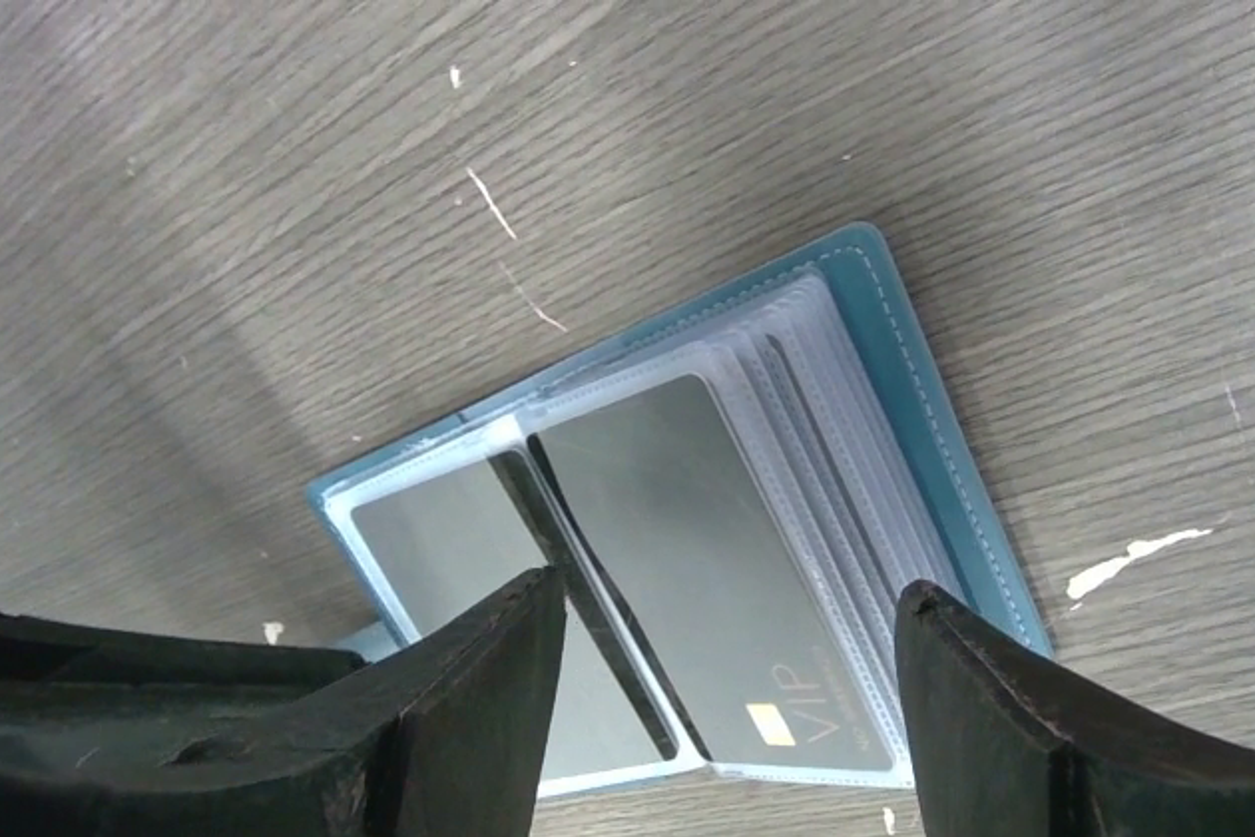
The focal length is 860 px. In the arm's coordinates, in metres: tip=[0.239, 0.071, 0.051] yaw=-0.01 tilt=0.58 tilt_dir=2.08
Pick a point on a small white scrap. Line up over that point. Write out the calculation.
Small white scrap: at (1142, 549)
Spot straight below the gripper: (748, 560)
Error right in the image ≈ 0.071 m
Error up in the image ≈ -0.001 m
Image right, in the arm's axes = (cos(yaw), sin(yaw)) = (cos(-0.01), sin(-0.01)) = (1.000, -0.010)
Image up, in the arm's axes = (-sin(yaw), cos(yaw)) = (0.010, 1.000)
Move = error right · image right + error up · image up = 0.071 · (1.000, -0.010) + (-0.001) · (0.010, 1.000) = (0.071, -0.002) m
New position = tip + move = (0.239, 0.071) + (0.071, -0.002) = (0.310, 0.069) m
Distance to move = √(0.071² + (-0.002)²) = 0.071 m
Lined up to begin with (within 0.02 m)? 0.071 ≥ 0.02, so no
